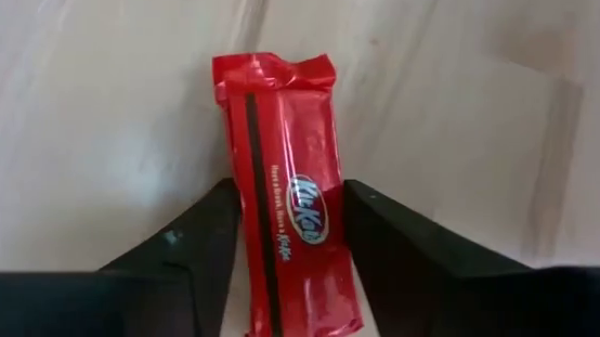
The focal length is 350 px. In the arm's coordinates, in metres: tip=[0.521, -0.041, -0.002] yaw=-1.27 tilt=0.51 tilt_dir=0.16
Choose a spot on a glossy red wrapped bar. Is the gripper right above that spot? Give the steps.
Glossy red wrapped bar: at (285, 240)
Spot straight below the gripper: (297, 198)
Offset right in the image ≈ -0.006 m
Offset up in the image ≈ -0.010 m
Image right, in the arm's axes = (cos(yaw), sin(yaw)) = (cos(-1.27), sin(-1.27)) = (0.296, -0.955)
Image up, in the arm's axes = (-sin(yaw), cos(yaw)) = (0.955, 0.296)
Move = offset right · image right + offset up · image up = -0.006 · (0.296, -0.955) + (-0.010) · (0.955, 0.296) = (-0.011, 0.003) m
New position = tip + move = (0.521, -0.041) + (-0.011, 0.003) = (0.510, -0.038) m
Length of the move = √((-0.011)² + 0.003²) = 0.011 m
Lined up (within 0.02 m)? 0.011 < 0.02, so yes
